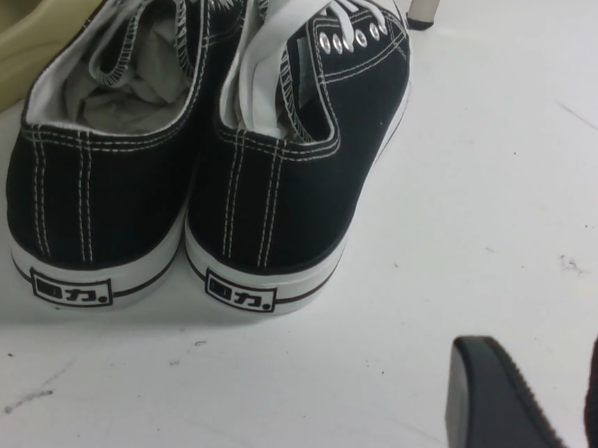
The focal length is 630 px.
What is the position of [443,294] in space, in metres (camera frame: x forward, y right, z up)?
(0.275, 0.063, -0.031)

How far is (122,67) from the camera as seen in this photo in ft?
0.89

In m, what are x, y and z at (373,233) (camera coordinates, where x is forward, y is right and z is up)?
(0.299, 0.035, -0.004)

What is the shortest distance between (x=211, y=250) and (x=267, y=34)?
0.08m

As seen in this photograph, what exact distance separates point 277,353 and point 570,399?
11.4 cm

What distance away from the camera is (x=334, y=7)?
0.835 ft

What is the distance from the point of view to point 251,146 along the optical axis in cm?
21.1

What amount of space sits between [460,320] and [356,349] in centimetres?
4.8

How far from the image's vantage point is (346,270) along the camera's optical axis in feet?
0.92

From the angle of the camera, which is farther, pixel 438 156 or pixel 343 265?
pixel 438 156

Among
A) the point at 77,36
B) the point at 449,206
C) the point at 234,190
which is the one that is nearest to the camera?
the point at 234,190

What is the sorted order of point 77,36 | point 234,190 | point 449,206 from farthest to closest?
1. point 449,206
2. point 77,36
3. point 234,190

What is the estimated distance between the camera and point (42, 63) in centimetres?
34.8

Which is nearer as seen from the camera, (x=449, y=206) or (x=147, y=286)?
(x=147, y=286)

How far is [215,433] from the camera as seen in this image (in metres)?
0.22

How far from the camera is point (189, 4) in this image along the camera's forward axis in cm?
24.9

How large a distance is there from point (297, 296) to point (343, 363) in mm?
32

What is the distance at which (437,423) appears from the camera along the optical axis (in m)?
0.23

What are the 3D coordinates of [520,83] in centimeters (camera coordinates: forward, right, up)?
(40.5, 14.0, 8.9)

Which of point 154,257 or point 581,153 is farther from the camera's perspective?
point 581,153

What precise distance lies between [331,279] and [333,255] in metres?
0.03

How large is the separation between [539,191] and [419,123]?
0.08 meters

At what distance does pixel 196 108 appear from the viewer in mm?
232
